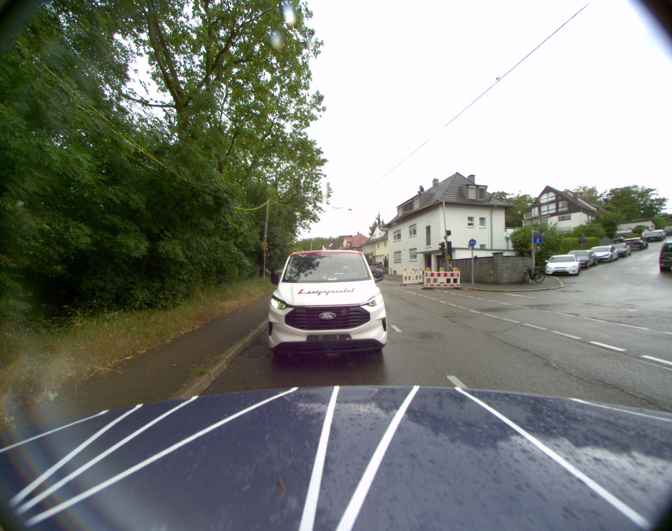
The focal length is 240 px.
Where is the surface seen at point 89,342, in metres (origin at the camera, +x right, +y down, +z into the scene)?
(-3.80, 1.14, 3.61)

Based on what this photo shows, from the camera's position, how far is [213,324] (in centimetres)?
647

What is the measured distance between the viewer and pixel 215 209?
241 inches

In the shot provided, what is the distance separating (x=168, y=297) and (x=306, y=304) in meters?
5.99

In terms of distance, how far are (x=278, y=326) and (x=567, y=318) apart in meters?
8.06

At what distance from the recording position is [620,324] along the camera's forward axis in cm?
593

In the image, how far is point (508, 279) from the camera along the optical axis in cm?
1422

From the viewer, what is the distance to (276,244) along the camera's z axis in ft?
58.5

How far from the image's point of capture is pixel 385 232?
54.2 m

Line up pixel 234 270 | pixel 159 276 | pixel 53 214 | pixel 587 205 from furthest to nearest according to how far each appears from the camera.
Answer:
1. pixel 587 205
2. pixel 234 270
3. pixel 159 276
4. pixel 53 214

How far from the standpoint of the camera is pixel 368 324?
345cm

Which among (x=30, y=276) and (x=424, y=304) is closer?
(x=30, y=276)

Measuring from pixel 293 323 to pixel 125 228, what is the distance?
4489mm

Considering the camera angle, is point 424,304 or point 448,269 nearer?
point 424,304

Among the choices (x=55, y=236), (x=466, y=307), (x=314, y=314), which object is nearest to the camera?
(x=314, y=314)

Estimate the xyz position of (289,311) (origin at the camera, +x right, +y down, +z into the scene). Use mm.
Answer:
(-706, 642, 3468)

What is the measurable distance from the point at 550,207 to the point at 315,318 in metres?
68.5

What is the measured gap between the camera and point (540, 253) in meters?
20.8

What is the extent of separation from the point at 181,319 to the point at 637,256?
4062cm

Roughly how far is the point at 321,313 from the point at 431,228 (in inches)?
970

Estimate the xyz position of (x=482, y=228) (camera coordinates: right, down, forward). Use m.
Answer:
(15.26, -4.21, 24.75)

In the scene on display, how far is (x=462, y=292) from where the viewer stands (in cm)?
1340

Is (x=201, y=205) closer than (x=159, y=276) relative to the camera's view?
Yes
